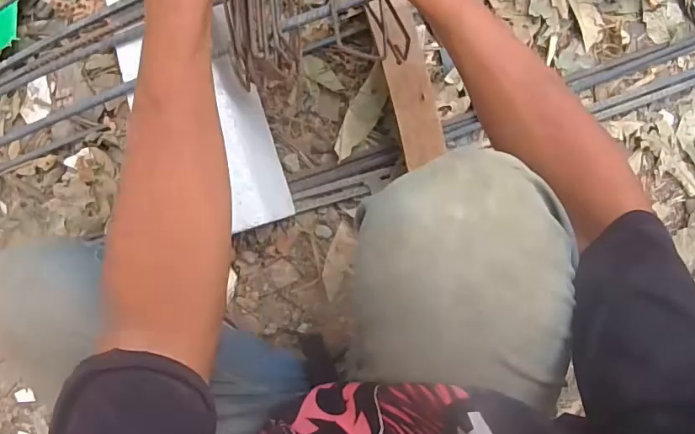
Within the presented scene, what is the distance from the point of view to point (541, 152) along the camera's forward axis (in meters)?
0.343

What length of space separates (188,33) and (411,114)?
1.171 feet

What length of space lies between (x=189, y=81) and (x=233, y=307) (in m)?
0.447

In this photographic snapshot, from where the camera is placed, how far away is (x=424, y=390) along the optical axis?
0.302m

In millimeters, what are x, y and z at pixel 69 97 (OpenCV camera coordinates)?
(-413, -169, 679)

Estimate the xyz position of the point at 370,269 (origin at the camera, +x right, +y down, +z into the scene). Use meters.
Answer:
(0.013, 0.030, 0.295)

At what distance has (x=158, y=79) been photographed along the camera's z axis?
30.0cm

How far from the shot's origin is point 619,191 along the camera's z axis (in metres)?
0.325

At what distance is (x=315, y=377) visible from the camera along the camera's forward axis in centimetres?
50.8

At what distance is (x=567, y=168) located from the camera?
33.5 centimetres

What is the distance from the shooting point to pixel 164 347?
1.037 ft

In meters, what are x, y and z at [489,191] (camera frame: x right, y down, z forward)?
(0.077, -0.012, 0.274)

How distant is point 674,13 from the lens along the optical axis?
23.61 inches

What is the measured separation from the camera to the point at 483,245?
26.4cm
